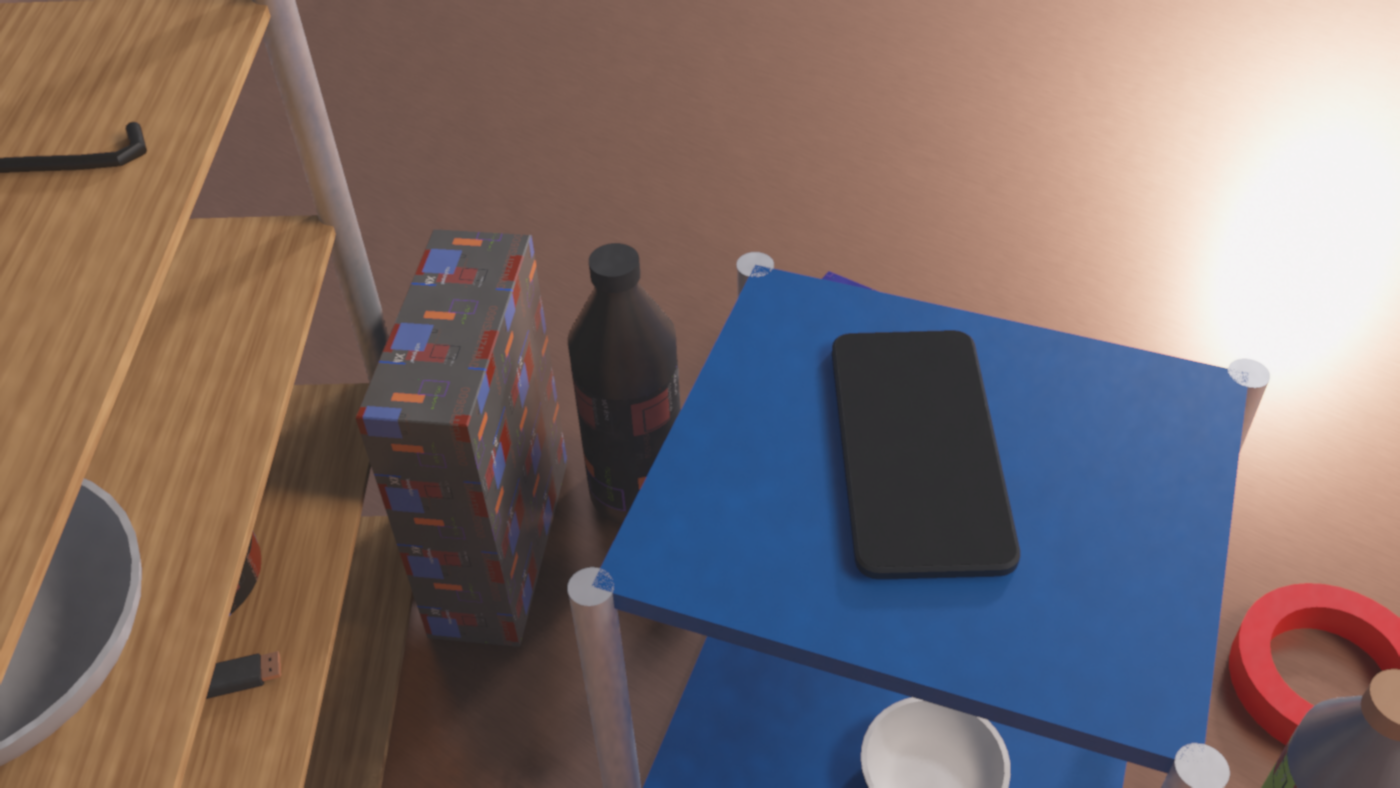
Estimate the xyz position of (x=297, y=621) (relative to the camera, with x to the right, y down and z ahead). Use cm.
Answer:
(-21.2, 12.0, 69.2)

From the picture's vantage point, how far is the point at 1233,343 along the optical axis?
100.4 cm

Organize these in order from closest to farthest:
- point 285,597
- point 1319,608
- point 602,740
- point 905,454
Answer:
point 905,454, point 602,740, point 285,597, point 1319,608

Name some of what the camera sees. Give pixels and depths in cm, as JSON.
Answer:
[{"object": "bottle", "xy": [622, 379], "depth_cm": 79.7}, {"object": "phone", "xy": [921, 458], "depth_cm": 60.8}]

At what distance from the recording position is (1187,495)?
599 mm

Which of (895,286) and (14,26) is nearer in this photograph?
(14,26)

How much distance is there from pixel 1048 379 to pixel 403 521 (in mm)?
366

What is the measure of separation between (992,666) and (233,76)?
41.0cm

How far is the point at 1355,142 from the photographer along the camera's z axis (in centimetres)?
117.2

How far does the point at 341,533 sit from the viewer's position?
731 millimetres

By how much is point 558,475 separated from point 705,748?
23.2cm

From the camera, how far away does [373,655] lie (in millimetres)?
830

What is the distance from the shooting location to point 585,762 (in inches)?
30.76

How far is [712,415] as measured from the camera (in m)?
0.64

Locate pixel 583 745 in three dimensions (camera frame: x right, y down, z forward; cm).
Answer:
(-7.0, 21.1, 78.9)

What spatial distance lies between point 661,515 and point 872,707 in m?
0.26

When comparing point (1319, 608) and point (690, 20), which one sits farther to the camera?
point (690, 20)

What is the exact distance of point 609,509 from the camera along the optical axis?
2.942ft
